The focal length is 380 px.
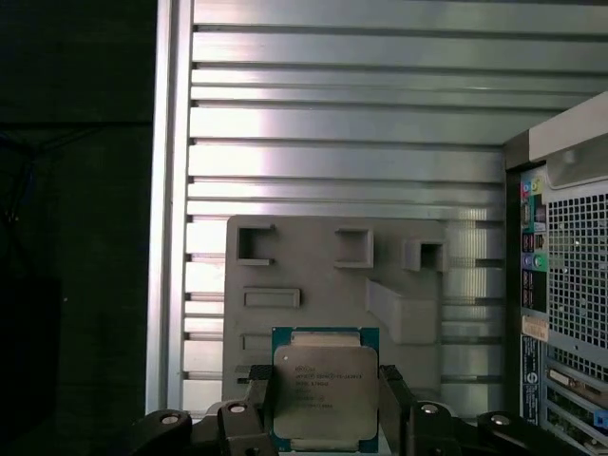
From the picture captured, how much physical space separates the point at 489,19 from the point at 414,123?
0.449ft

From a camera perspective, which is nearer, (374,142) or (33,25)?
(374,142)

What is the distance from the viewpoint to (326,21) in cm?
39.0

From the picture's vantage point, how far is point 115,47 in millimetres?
1219

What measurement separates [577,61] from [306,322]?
391mm

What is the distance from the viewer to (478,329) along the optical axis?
1.259 feet

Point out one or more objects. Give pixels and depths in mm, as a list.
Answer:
- cpu (325, 388): 152 mm
- grey moulded holder (333, 286): 377 mm

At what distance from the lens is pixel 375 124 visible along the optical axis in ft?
1.274

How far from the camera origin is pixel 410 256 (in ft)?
1.160

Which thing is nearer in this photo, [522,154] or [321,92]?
[522,154]

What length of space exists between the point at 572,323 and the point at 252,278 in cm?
27.9

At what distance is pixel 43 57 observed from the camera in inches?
47.99

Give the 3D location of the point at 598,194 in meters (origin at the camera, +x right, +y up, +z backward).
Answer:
(0.217, 0.028, -0.273)

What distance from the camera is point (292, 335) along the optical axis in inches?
6.22

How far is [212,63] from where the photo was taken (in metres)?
0.391

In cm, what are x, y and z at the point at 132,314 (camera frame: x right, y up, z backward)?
(-53.8, -26.3, -119.0)

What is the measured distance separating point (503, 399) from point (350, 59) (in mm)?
383
